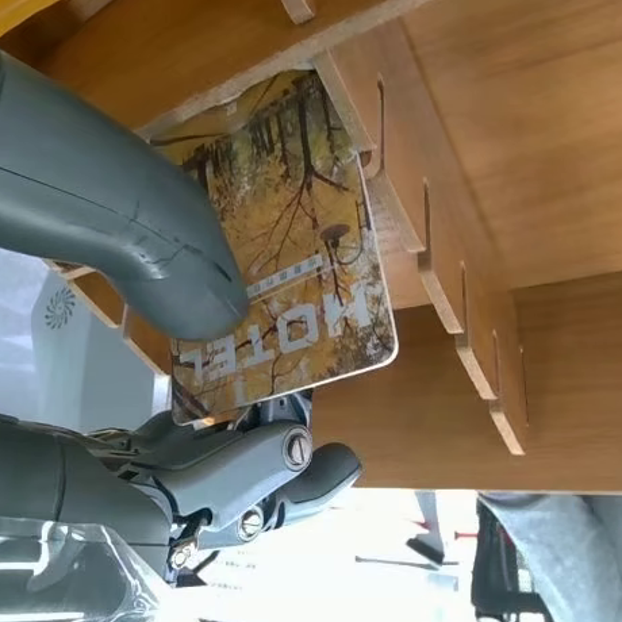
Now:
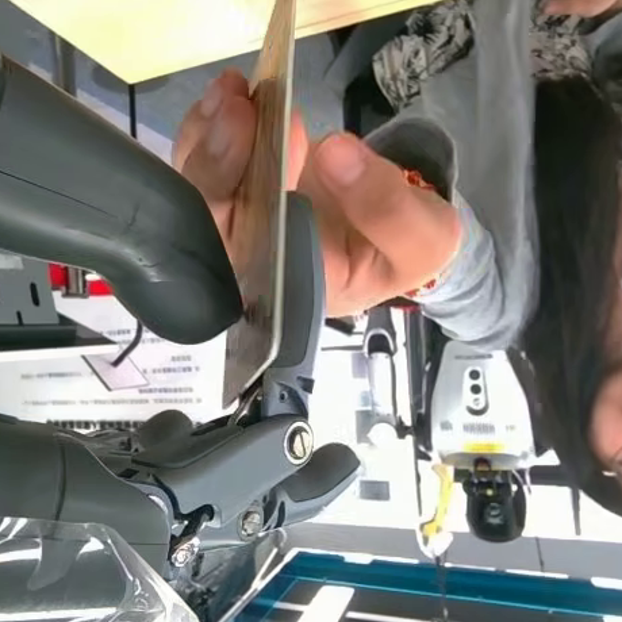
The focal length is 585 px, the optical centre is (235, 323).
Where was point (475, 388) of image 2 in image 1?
out of view
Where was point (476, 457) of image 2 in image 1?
out of view
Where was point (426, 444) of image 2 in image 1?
out of view
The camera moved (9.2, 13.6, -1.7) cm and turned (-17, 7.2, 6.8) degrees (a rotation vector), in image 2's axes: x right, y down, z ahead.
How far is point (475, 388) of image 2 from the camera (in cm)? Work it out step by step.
Match in image 1: out of view, so can't triangulate
Estimated depth: about 172.9 cm
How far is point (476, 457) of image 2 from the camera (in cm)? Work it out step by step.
Match in image 1: out of view, so can't triangulate
Estimated depth: about 171.9 cm
